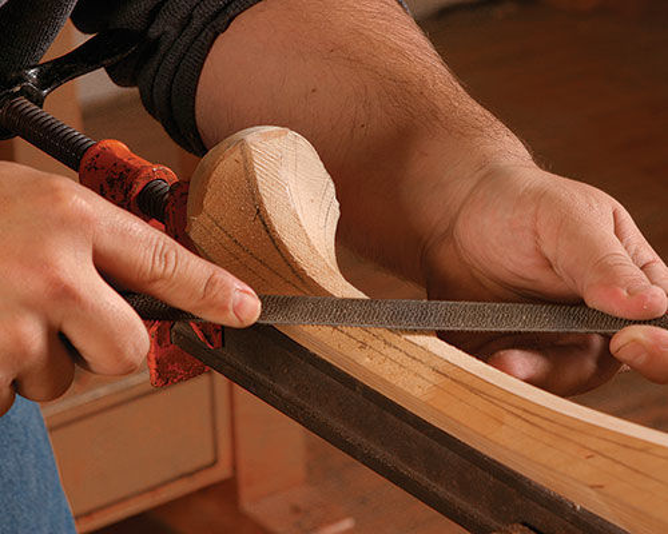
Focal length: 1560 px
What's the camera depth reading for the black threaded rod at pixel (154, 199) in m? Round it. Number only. 0.67
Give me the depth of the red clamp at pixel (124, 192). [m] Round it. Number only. 0.67
